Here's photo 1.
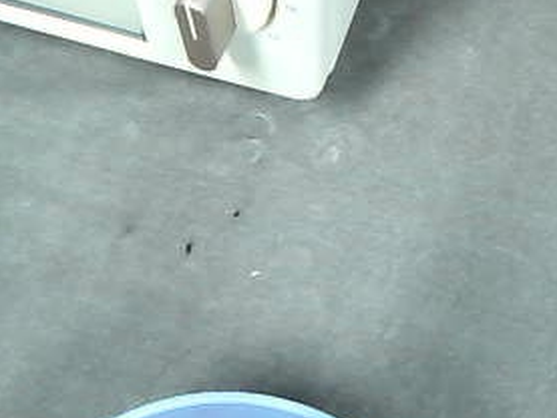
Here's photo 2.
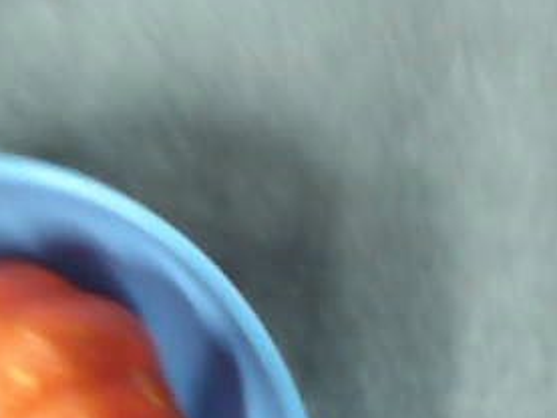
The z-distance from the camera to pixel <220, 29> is 0.212 meters.
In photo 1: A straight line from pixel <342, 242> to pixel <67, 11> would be 0.128 meters long.
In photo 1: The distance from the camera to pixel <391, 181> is 0.336 meters.
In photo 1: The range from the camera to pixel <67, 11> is 0.325 meters.
